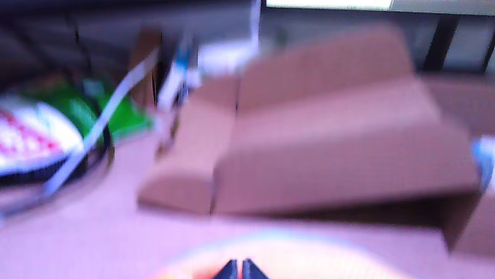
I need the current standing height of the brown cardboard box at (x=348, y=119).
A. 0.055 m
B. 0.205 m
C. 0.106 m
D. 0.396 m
C.
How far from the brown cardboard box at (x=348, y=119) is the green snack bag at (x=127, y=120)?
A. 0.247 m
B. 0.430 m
A.
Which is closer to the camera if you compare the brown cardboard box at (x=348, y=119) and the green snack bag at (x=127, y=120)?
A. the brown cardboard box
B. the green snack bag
A.
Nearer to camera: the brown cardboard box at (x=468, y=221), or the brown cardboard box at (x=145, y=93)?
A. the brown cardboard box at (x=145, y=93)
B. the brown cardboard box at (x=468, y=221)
B.
